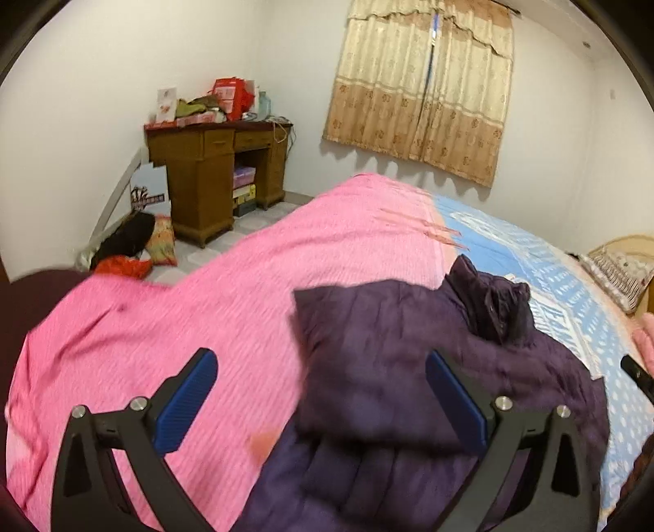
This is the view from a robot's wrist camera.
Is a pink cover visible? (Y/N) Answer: Y.
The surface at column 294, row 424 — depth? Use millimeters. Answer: 175 millimeters.
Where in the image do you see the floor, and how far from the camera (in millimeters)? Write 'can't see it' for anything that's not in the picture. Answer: column 193, row 256, 1375 millimeters
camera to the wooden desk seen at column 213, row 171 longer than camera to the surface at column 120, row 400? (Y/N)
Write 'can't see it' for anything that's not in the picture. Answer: Y.
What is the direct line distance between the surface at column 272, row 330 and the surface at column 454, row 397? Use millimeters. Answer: 215 millimeters.
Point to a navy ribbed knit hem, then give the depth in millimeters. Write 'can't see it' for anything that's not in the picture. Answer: can't see it
